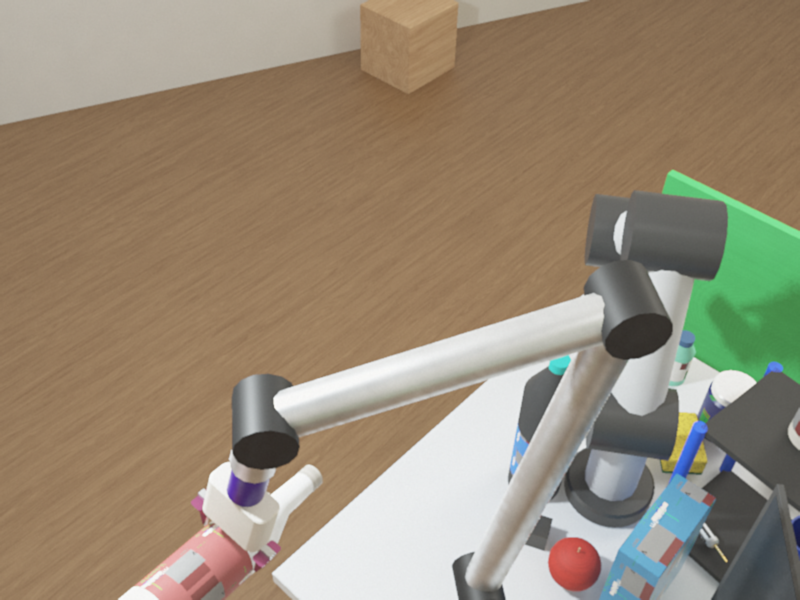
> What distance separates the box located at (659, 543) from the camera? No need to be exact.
1.2 metres
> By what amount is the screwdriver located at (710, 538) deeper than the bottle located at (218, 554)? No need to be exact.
0.4 metres
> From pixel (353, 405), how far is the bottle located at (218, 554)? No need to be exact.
0.3 metres
